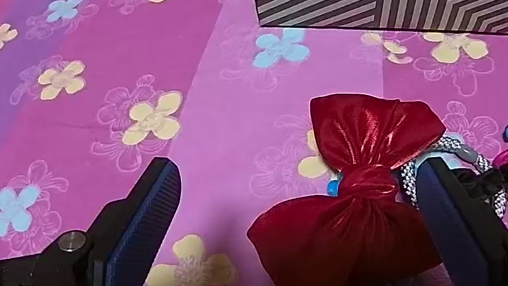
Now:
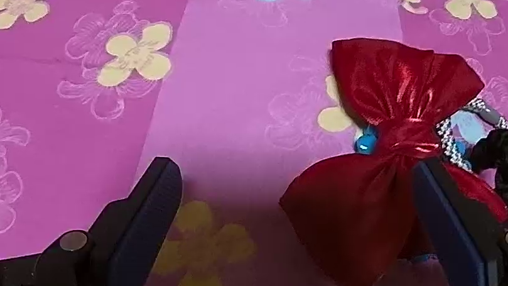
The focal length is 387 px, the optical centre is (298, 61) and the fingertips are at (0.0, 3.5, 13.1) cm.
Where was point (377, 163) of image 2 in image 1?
[335, 204]
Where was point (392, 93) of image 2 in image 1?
[355, 142]
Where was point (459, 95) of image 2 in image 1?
[420, 139]
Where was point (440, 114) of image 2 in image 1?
[397, 158]
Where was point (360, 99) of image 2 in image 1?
[328, 148]
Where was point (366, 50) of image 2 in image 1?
[337, 105]
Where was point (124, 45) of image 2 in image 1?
[143, 112]
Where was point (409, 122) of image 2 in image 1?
[368, 167]
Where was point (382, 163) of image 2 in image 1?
[340, 203]
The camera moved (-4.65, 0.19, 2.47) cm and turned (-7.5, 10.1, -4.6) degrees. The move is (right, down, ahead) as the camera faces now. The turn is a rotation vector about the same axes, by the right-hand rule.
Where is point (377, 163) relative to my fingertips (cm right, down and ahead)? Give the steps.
In image 1: (335, 204)
Lens distortion: small
Without the rotation = (335, 204) rotated by (7.5, -10.1, 4.6) degrees = (257, 149)
Disparity in x = 257 - 377 = -120 px
Pixels from centre = 257 - 298 = -41 px
Depth = (focal length × move right - pixels from centre × move ahead) / disparity = (387 × (-4.65) - (-41) × 2.47) / (-120) = (-1799.55 - (-101.27)) / (-120) = -1698.28 / (-120) = 14.2 cm
Right of the camera ≈ 3.0 cm
Down from the camera ≈ 3.9 cm
Offset = (right, down, depth) - fingertips = (3.0, 3.9, 14.2) - (0.0, 3.5, 13.1) = (3.0, 0.4, 1.1) cm
Between the fingers? maybe
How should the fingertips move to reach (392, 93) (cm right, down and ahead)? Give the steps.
In image 1: (355, 142)
Lens distortion: small
Without the rotation = (355, 142) rotated by (7.5, -10.1, 4.6) degrees = (281, 91)
Disparity in x = 281 - 392 = -111 px
Pixels from centre = 281 - 298 = -17 px
Depth = (focal length × move right - pixels from centre × move ahead) / disparity = (387 × (-4.65) - (-17) × 2.47) / (-111) = (-1799.55 - (-41.99)) / (-111) = -1757.56 / (-111) = 15.8 cm
Right of the camera ≈ 4.0 cm
Down from the camera ≈ 1.4 cm
Offset = (right, down, depth) - fingertips = (4.0, 1.4, 15.8) - (0.0, 3.5, 13.1) = (4.0, -2.1, 2.7) cm
Between the fingers? no
